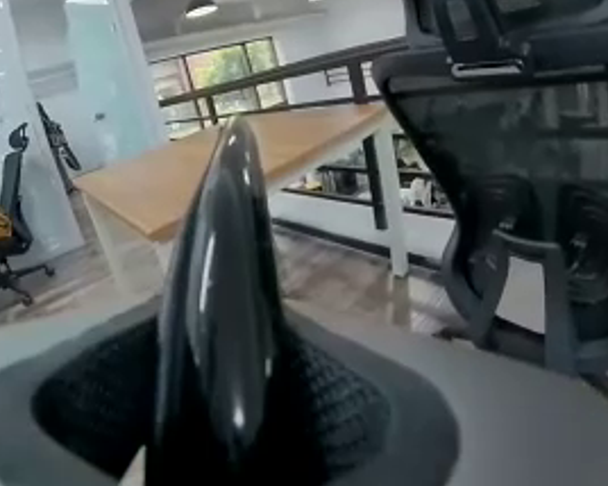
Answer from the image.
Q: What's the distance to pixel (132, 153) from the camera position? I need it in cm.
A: Close to 306.4 cm.
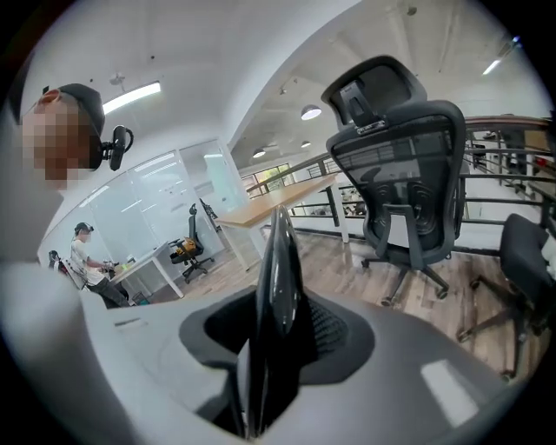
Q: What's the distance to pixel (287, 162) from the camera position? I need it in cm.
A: Close to 610.4 cm.
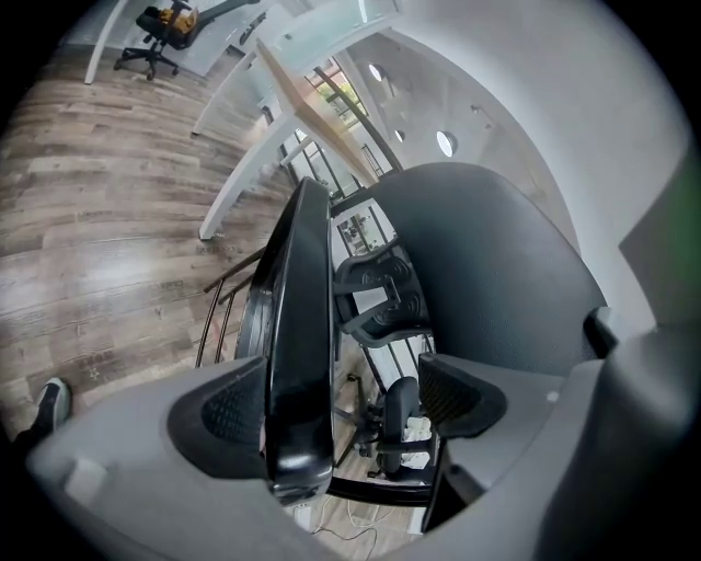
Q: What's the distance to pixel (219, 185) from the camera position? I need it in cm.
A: Close to 80.2 cm.
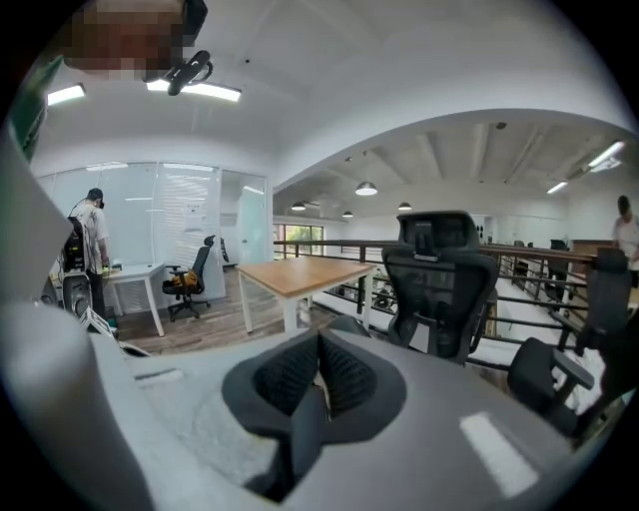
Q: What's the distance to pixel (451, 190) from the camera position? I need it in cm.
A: Close to 414.1 cm.
